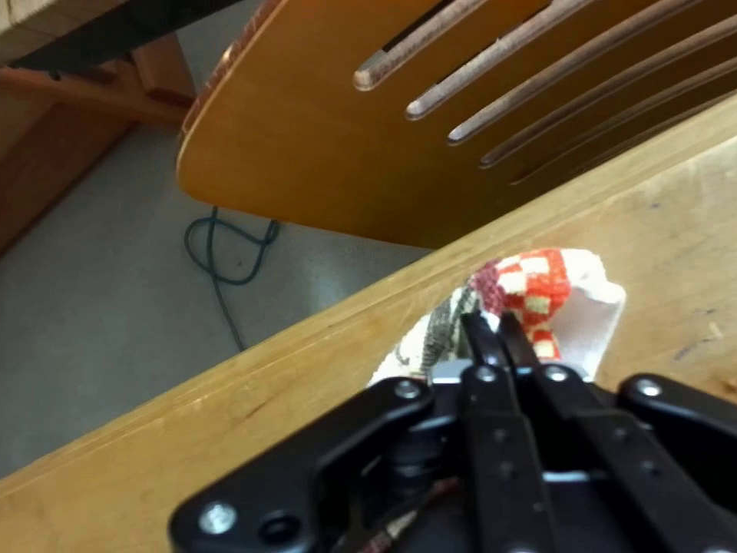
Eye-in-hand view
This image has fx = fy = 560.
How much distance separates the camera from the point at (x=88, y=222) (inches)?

62.3 in.

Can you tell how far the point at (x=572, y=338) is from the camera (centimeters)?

16.4 cm.

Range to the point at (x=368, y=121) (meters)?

0.290 m.

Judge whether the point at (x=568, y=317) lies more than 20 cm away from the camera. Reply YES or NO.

NO.

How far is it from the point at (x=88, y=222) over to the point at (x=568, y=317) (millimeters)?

1650 mm.

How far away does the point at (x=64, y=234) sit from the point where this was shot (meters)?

1.641 m.

